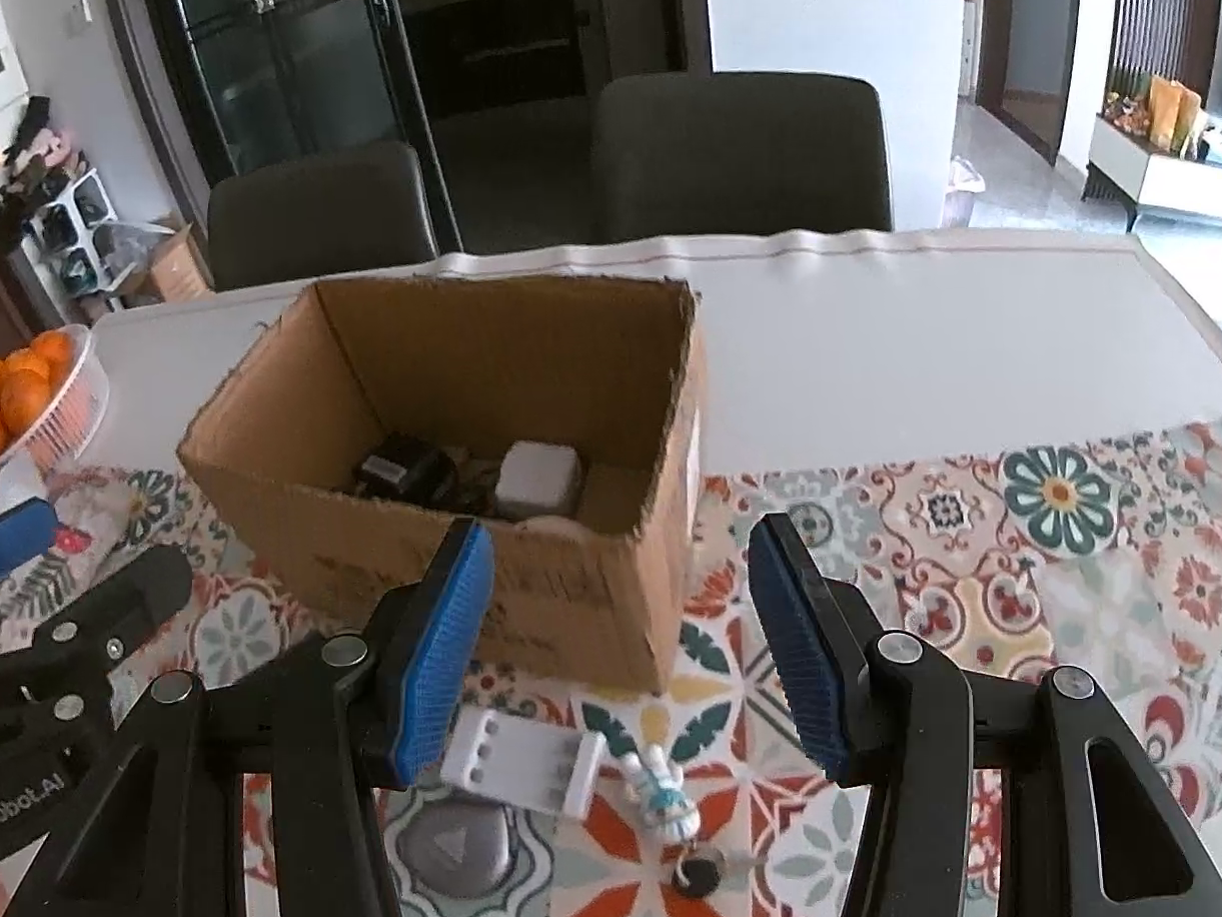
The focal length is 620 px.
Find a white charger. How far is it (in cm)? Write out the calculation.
Position in the image: (543, 473)
Endpoints: (496, 477), (580, 488)
Apparent size = sqrt((580 - 496)^2 + (488 - 477)^2) = 85 px
True size: about 5.2 cm
Distance = focal length * true size / apparent size = 620 * 5.2 / 85 = 37.9 cm
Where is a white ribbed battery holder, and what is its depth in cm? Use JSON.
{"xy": [524, 760], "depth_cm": 26.3}
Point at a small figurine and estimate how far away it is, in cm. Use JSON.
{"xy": [665, 784], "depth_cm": 23.8}
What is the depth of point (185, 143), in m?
1.434
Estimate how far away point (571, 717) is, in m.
0.286
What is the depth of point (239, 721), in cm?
6.3
